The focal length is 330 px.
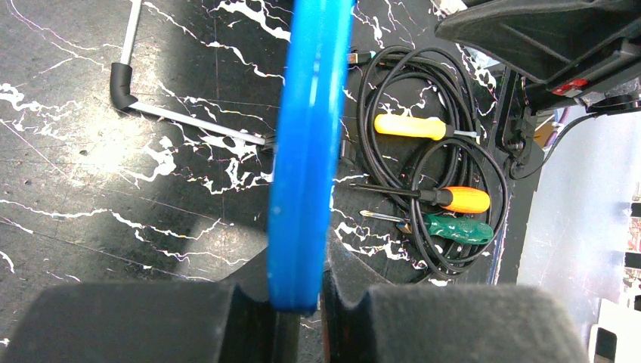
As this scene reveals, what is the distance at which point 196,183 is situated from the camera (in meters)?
0.22

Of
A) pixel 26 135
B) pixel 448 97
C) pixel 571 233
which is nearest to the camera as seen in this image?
pixel 26 135

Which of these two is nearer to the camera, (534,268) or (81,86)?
(81,86)

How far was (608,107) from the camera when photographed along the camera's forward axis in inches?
14.06

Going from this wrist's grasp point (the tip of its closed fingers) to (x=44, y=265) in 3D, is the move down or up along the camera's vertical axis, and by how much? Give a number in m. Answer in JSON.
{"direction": "down", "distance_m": 0.026}

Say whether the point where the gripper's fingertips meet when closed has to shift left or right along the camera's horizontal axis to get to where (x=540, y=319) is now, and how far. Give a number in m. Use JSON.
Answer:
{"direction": "right", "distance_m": 0.025}

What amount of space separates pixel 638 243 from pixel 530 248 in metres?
0.46

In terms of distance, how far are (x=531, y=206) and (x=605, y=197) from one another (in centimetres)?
27.7

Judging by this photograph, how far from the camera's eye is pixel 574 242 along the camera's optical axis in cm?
52.3

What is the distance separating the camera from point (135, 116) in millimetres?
200

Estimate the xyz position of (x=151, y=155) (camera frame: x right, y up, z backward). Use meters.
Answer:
(-0.103, 0.018, -0.205)

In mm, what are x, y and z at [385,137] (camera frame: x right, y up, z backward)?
(67, 45, -309)

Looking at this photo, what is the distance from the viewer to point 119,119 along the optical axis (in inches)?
7.71

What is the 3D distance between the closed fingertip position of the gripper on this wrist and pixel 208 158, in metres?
0.11

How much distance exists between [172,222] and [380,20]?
0.847 ft

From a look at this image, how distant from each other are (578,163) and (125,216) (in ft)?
2.14

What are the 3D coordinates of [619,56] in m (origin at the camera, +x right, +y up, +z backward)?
(0.158, 0.067, -0.168)

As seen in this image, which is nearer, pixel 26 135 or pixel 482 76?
pixel 26 135

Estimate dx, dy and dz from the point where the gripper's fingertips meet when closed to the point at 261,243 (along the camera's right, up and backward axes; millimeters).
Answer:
(-37, -26, -93)

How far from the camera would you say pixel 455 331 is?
3.1cm

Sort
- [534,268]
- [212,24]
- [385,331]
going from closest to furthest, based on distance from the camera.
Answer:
[385,331] → [212,24] → [534,268]

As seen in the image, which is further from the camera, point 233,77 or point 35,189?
point 233,77

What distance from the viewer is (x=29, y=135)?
174mm

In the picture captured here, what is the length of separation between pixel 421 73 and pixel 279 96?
0.16 metres

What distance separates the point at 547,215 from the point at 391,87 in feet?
1.12

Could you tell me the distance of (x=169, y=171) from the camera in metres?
0.21

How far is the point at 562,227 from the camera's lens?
19.68 inches
